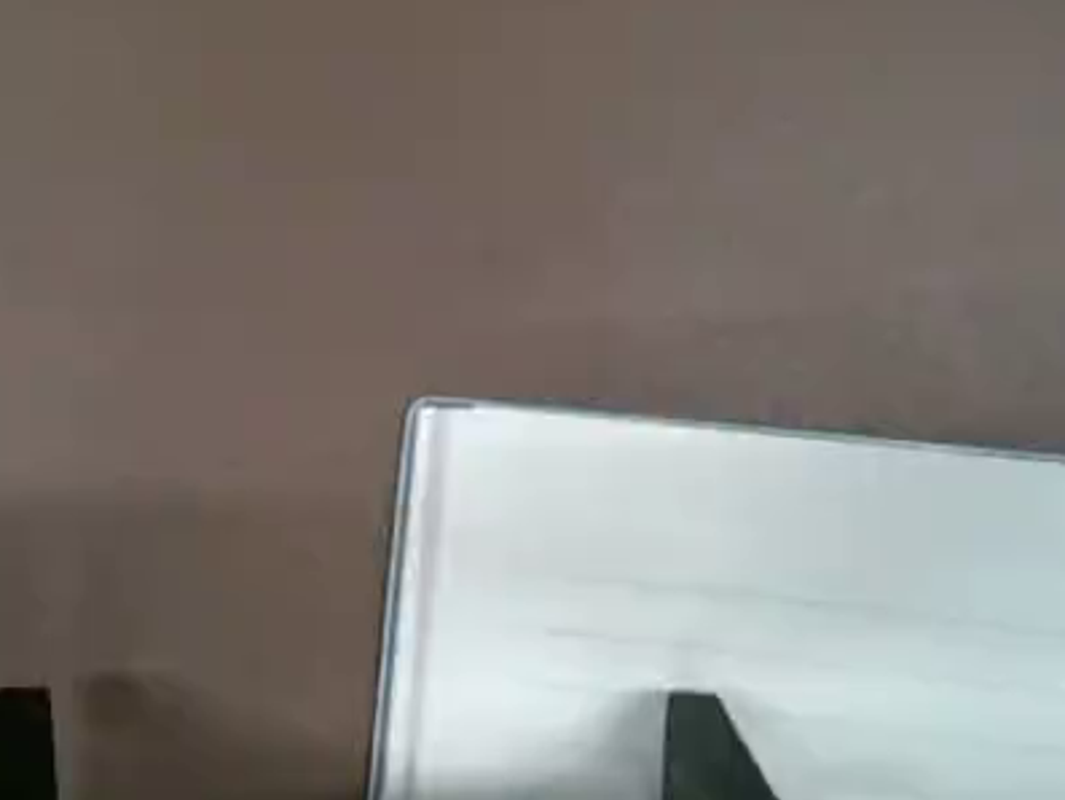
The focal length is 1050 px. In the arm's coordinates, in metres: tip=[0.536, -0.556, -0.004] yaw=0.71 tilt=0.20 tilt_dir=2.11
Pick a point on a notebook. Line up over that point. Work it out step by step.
Notebook: pixel (996, 661)
Going straight down, the gripper lands at: (365, 703)
Offset right in the picture ≈ 0.090 m
Offset up in the picture ≈ 0.008 m
Picture right, in the arm's axes = (cos(yaw), sin(yaw)) = (cos(0.71), sin(0.71)) = (0.758, 0.652)
Picture up, in the arm's axes = (-sin(yaw), cos(yaw)) = (-0.652, 0.758)
Move = offset right × picture right + offset up × picture up = 0.090 × (0.758, 0.652) + 0.008 × (-0.652, 0.758) = (0.063, 0.065) m
New position = tip + move = (0.536, -0.556) + (0.063, 0.065) = (0.599, -0.491) m
Length of the move = √(0.063² + 0.065²) = 0.091 m
Already lined up (within 0.02 m)? 0.091 ≥ 0.02, so no
